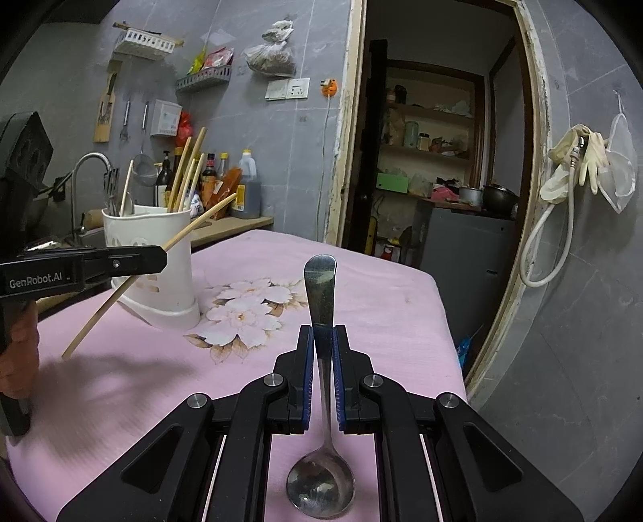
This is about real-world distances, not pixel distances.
<question>Compute the norm of the vector from the spot at (474, 185) to the spot at (391, 98). Reply in plain English.</question>
<answer>The distance is about 38.1 inches.</answer>
<question>Is it the spot at (391, 98) or the spot at (222, 344) that's farther from the camera? Reply in plain English.</question>
<answer>The spot at (391, 98) is deeper.</answer>
<question>Is it the spot at (527, 319) or the spot at (254, 363) that's farther from the camera? Reply in plain English.</question>
<answer>The spot at (527, 319) sits farther back.</answer>
<question>If I'm looking through this camera, how far away is the spot at (400, 176)? Reply in plain English.</question>
<answer>Around 67.4 inches.</answer>
<question>How far away does the spot at (474, 185) sit from the point where this was shot? Reply in plain English.</question>
<answer>Roughly 61.9 inches.</answer>
<question>distance from camera to the spot at (162, 339)? Reply in plain English.</question>
<answer>Estimated at 8.5 inches.</answer>
